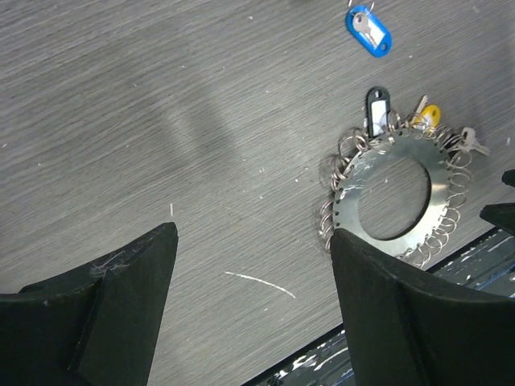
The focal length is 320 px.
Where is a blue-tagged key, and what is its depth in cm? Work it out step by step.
Pixel: (365, 27)
Opposite edges: (359, 40), (379, 21)
Apparent span = √((379 − 359)² + (40 − 21)²) = 28 px
True span ≈ 2.3 cm
Depth = focal length × true span / apparent span = 320 × 2.3 / 28 = 26.3 cm
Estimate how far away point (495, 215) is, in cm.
26.8
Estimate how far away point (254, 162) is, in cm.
25.7
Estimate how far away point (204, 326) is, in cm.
28.5
